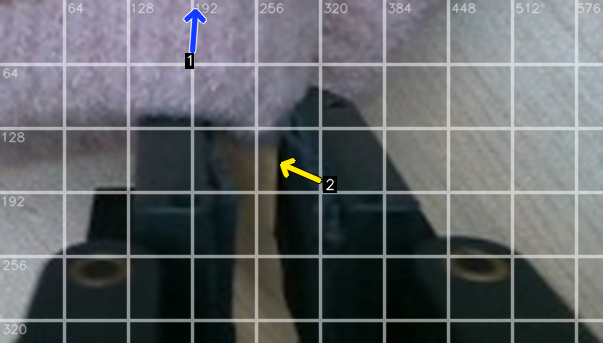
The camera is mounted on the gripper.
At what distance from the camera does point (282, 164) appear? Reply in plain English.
Relative to the camera, point (282, 164) sits at a depth of 9 cm.
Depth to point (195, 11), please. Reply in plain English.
The camera's distance to point (195, 11) comes out to 10 cm.
